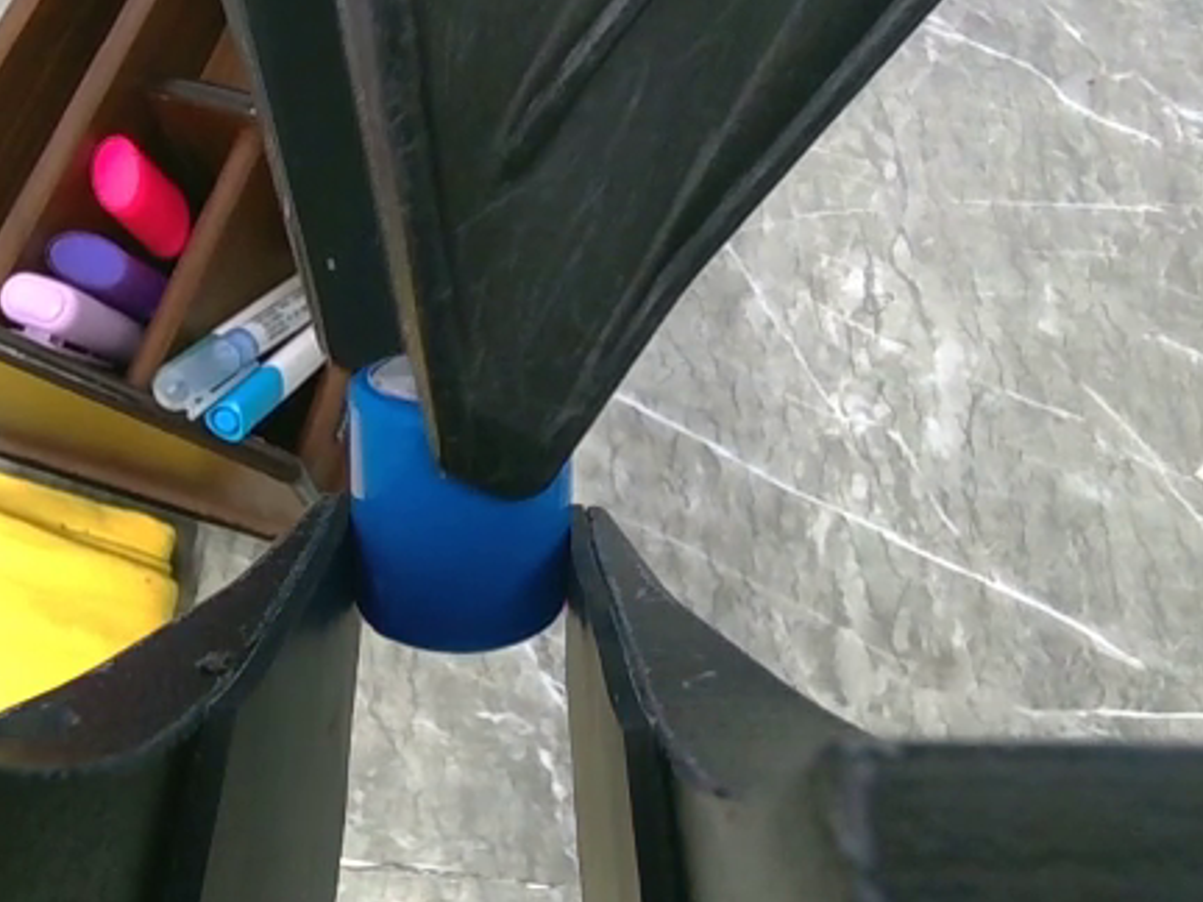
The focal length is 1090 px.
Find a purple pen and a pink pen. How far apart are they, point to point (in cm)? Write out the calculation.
Purple pen: at (107, 271), depth ~ 31.2 cm
Pink pen: at (137, 187), depth ~ 32.2 cm
Gap in the image plane ~ 2.6 cm
Depth gap = 32.2 - 31.2 = 1.0 cm
Total distance = sqrt(gap in the image plane**2 + depth gap**2) = sqrt(2.6**2 + 1.0**2) = 2.8 cm
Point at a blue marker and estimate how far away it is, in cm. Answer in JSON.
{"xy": [455, 555], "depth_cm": 12.5}
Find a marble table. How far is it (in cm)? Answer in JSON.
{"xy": [1017, 279], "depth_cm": 44.2}
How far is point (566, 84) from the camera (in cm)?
10.0
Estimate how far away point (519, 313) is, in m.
0.11
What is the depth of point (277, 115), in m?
0.14
